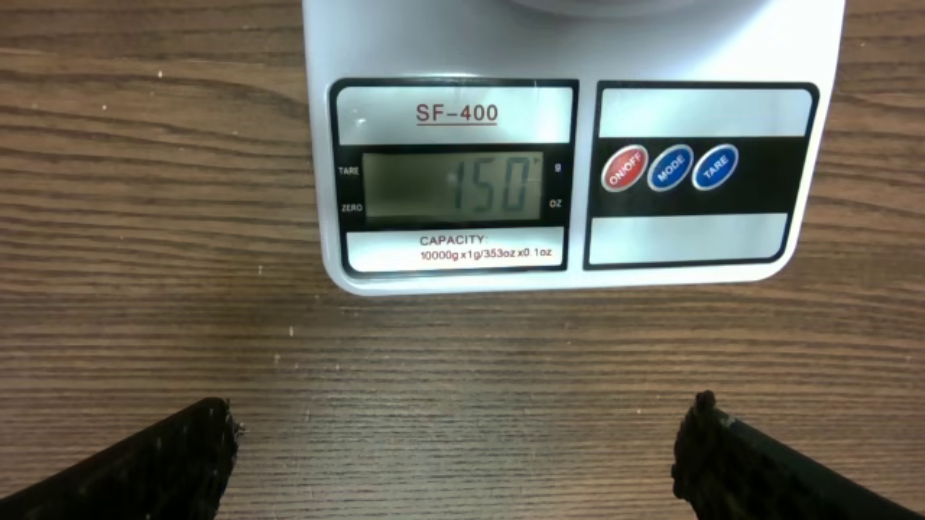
Prompt: How far should you strafe to line up with the scale at column 694, row 246?
a. left by 7.4 centimetres
b. right by 7.4 centimetres
Response: b

Prompt: How much farther forward along the gripper's pointing direction is the scale at column 694, row 246 than the fingertips?
a. 6.5 centimetres
b. 4.0 centimetres
Response: a

Prompt: For the tool to point directly at the scale at column 694, row 246, does it move up or down in the camera picture?
a. down
b. up
Response: b

